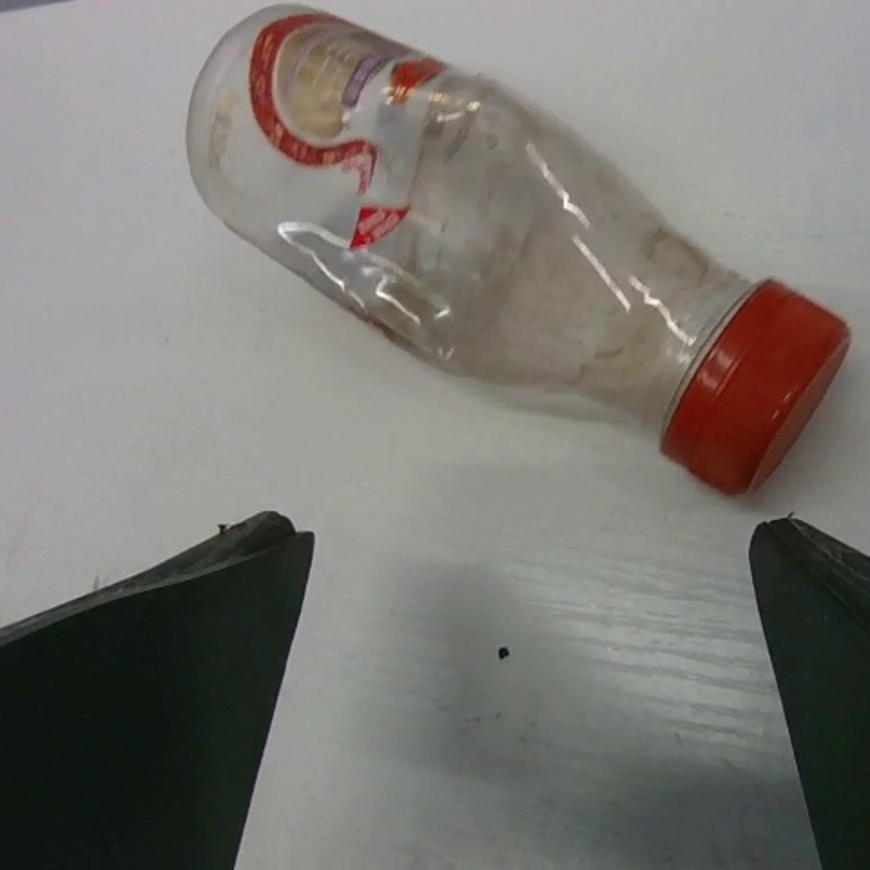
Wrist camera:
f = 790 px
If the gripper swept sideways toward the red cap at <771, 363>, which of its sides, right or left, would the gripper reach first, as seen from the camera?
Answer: left
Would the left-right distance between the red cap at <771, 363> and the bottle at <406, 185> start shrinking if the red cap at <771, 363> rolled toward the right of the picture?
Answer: no
